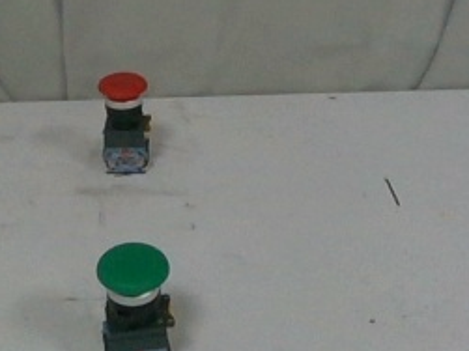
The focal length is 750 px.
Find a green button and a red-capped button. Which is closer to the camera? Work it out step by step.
Green button: pixel (133, 269), depth ≈ 39.3 cm
Red-capped button: pixel (126, 84), depth ≈ 58.4 cm
Comparison: 39.3 < 58.4
Closer to the camera: green button
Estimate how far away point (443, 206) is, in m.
0.560
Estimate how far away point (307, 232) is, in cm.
53.8
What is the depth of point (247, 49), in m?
0.684
